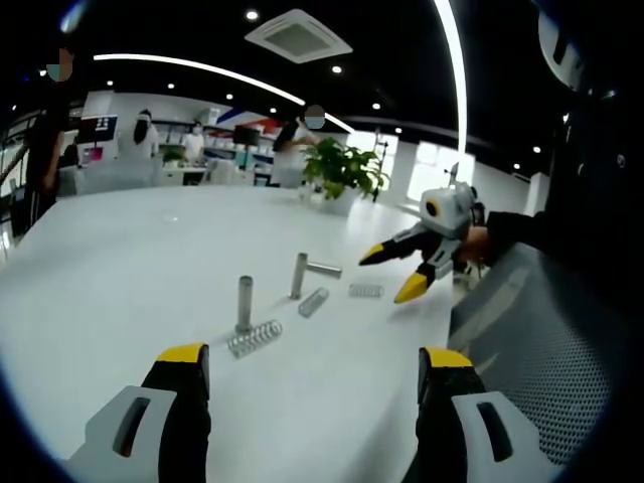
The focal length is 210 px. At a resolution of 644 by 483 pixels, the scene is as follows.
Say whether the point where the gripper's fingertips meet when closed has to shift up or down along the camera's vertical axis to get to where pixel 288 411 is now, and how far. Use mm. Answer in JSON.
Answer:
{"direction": "down", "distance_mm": 58}

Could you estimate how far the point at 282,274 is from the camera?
318 millimetres

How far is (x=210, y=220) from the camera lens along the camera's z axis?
49.0 cm

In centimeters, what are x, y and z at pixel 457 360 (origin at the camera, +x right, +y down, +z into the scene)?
(6.8, 5.5, 7.8)

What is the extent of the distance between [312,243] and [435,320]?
0.312 metres

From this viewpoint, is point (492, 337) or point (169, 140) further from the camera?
point (169, 140)

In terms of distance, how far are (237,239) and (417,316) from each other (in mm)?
354

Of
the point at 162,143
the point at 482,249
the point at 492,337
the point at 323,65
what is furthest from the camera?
the point at 162,143

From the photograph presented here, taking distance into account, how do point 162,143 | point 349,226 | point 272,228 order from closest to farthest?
point 272,228 < point 349,226 < point 162,143

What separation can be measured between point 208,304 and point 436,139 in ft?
17.491

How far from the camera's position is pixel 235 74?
3.100m

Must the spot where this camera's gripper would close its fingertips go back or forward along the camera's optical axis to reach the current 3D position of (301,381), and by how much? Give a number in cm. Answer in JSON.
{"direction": "forward", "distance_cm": 3.5}

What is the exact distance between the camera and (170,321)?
0.166m

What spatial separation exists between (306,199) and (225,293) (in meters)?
0.784

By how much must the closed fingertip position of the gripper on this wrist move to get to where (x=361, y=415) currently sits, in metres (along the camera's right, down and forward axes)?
(0.029, 0.069, 0.011)

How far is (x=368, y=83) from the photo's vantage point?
294.1 cm

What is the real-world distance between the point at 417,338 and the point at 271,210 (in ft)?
2.069

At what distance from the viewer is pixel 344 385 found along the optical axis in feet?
0.502

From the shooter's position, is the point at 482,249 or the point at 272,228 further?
the point at 272,228

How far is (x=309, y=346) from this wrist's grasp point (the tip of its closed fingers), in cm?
8.4

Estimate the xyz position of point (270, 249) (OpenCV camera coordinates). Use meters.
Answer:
(-0.094, -0.001, 0.401)

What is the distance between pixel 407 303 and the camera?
0.307 metres

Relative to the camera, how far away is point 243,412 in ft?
0.362

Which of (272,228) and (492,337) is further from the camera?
(272,228)

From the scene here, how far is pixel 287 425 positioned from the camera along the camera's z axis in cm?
10.9

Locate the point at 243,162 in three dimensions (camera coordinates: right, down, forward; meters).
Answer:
(-1.500, -1.710, 3.768)

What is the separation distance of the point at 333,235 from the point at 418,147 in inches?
194.34
